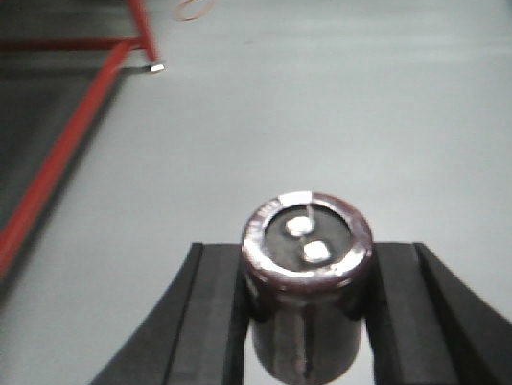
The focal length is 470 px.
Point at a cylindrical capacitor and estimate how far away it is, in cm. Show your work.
Pixel: (308, 241)
Edge pixels: (249, 288), (361, 288)
Size in pixels = 361 - 249 = 112 px
Physical size ≈ 2.8 cm
Depth = focal length × physical size / size in pixels = 470 × 2.8 / 112 = 11.8 cm
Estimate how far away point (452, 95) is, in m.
1.75
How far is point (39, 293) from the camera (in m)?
1.30
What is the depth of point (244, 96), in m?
1.82
